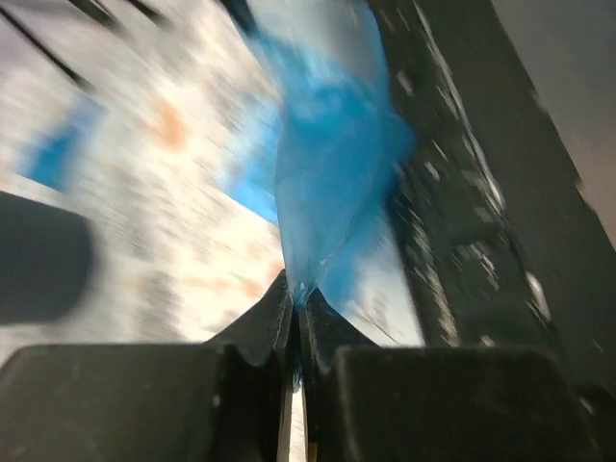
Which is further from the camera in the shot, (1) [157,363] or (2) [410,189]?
(2) [410,189]

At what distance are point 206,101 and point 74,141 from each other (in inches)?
9.97

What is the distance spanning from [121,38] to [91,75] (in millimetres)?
74

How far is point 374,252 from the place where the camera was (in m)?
0.332

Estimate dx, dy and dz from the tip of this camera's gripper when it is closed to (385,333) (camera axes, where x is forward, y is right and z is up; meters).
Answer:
(0.167, 0.073, -0.065)

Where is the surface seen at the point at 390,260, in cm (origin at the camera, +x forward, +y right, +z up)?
(32.5, 7.7, -2.2)

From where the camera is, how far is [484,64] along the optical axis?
0.317 m

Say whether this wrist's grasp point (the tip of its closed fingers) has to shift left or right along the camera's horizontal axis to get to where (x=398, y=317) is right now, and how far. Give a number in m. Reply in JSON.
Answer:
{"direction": "right", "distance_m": 0.083}

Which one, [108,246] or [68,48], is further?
[68,48]

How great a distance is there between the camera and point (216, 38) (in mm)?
467

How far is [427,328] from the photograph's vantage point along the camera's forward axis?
1.007ft

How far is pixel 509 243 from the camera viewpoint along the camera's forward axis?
0.944ft

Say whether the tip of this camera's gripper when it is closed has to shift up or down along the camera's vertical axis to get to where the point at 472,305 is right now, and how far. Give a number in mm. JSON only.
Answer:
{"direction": "down", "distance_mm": 38}

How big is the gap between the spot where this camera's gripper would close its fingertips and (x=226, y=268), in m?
0.262

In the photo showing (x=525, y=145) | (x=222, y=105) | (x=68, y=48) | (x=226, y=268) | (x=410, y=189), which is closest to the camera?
(x=525, y=145)

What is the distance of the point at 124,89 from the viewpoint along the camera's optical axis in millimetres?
531

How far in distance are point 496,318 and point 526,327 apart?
21mm

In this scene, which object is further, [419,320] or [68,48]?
[68,48]

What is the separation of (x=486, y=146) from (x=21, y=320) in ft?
1.803

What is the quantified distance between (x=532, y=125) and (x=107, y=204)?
49.2cm

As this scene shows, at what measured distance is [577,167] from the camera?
275 millimetres

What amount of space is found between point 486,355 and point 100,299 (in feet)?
1.728

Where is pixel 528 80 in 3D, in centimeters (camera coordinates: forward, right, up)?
(30.0, 18.4, 12.4)

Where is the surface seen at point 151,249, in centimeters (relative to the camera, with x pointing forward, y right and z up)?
(45.3, -17.9, -1.8)

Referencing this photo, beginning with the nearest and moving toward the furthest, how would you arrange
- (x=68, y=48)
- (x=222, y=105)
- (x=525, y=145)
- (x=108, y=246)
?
1. (x=525, y=145)
2. (x=222, y=105)
3. (x=108, y=246)
4. (x=68, y=48)

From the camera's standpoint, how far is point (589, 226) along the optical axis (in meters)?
0.266

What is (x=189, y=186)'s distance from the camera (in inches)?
17.45
